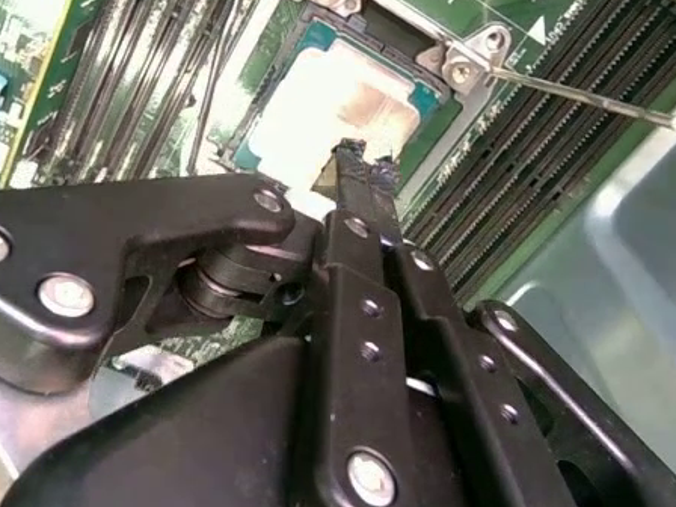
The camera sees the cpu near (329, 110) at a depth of 7.1 inches.
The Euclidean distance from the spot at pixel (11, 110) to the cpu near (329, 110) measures 4.0 inches.
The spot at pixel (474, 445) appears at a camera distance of 3.2 inches.
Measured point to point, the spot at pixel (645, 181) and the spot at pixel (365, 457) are 6.7 inches apart.
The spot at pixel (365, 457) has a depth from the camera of 2.6 inches.
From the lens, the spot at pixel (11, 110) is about 7.3 inches away.
